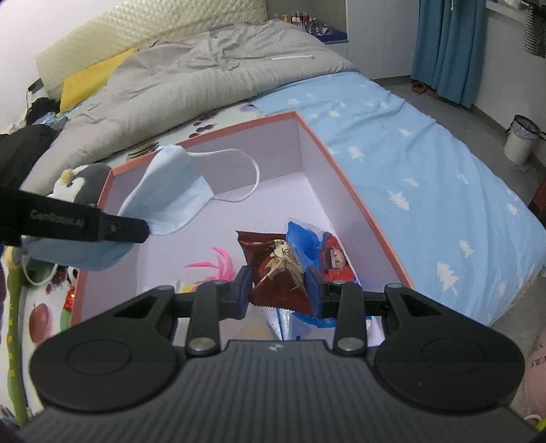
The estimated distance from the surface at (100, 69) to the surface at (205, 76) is 136 cm.
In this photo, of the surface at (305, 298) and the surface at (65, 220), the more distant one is the surface at (305, 298).
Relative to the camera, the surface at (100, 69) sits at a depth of 122 cm.
